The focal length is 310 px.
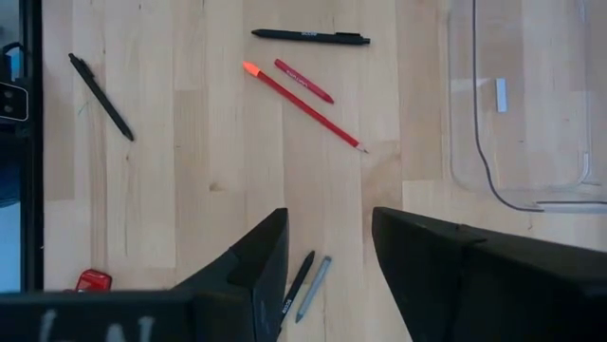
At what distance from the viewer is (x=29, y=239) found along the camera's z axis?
408mm

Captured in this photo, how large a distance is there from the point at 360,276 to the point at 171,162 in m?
0.28

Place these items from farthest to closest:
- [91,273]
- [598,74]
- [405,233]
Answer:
[91,273] → [598,74] → [405,233]

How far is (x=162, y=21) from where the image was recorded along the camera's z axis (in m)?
0.40

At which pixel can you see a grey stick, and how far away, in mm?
[313,286], 369 mm

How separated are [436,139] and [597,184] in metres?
0.18

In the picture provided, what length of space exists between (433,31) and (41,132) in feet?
1.73

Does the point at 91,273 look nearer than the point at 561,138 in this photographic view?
No

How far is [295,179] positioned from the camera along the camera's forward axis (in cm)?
37.7

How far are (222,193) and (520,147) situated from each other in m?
0.36

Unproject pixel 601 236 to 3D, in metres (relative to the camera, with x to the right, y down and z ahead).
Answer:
(0.336, 0.075, 0.340)

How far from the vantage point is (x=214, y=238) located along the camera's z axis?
385 millimetres

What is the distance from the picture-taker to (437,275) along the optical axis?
0.220 ft

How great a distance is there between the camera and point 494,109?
1.166 ft

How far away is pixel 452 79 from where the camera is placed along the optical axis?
14.21 inches

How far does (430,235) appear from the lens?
0.07m

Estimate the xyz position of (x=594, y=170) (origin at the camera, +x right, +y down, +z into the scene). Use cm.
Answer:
(33.0, 0.2, 34.3)
